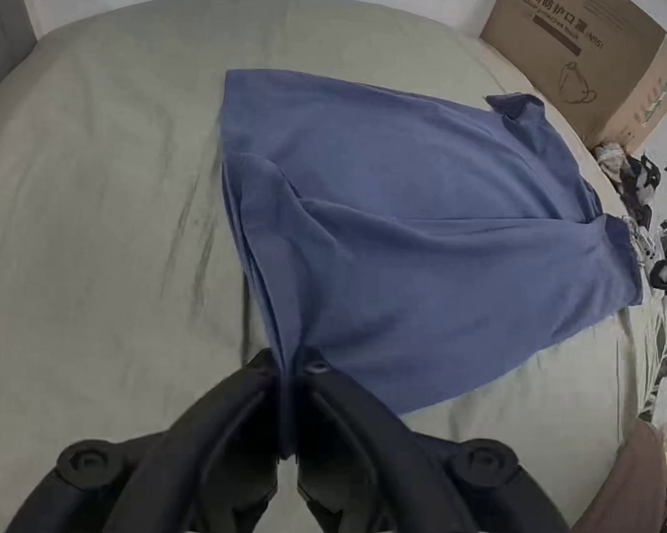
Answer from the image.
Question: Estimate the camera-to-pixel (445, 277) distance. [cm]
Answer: roughly 20.3 centimeters

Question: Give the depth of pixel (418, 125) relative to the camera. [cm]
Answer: roughly 27.7 centimeters

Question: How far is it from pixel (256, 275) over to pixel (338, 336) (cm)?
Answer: roughly 6.3 centimeters

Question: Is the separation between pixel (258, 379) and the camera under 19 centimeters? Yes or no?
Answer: yes

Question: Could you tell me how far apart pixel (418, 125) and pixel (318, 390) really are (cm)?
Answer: roughly 29.5 centimeters

